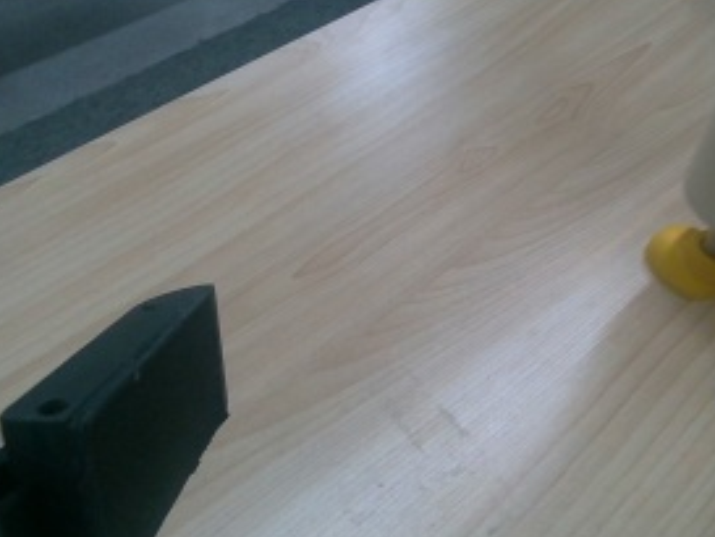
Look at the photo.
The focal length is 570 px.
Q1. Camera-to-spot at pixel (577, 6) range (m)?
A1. Approximately 0.446 metres.

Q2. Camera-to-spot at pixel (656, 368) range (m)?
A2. Approximately 0.271 metres.

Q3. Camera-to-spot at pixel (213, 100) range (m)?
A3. Approximately 0.411 metres.

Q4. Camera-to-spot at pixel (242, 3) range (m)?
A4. Approximately 1.484 metres.

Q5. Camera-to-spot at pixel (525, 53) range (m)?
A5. Approximately 0.417 metres.

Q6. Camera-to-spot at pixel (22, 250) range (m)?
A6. Approximately 0.349 metres.

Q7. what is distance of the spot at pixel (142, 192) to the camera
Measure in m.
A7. That's 0.367 metres.

